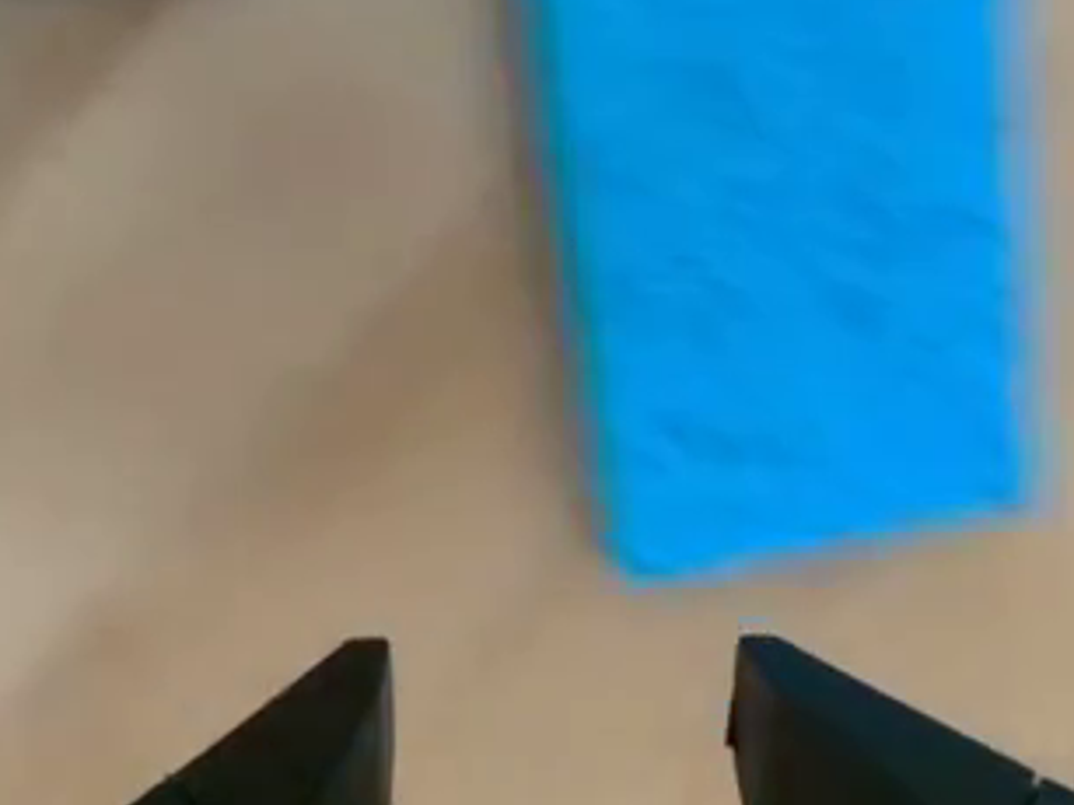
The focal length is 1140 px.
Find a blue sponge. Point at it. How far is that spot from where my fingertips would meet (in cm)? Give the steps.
Where the fingertips would meet: at (572, 699), depth ≈ 11.0 cm
Blue sponge: at (764, 5), depth ≈ 14.3 cm
Ahead = object depth − fingertip depth = 14.3 − 11.0 = 3.3 cm
Right of the fingertips ≈ 2.8 cm
Down from the fingertips ≈ -8.2 cm
Total distance = √(ahead² + right² + down²) = √(3.3² + 2.8² + (-8.2)²) = 9.3 cm
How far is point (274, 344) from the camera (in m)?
0.16
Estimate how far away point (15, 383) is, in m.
0.16
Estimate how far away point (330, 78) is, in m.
0.15
